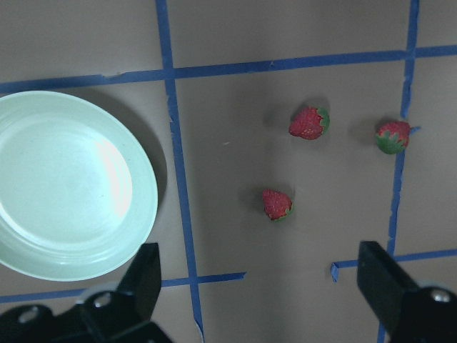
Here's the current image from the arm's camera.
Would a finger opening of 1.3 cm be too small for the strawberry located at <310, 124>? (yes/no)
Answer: Yes.
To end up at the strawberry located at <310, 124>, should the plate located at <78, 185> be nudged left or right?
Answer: right
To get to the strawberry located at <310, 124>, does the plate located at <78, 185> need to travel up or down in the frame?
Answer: up
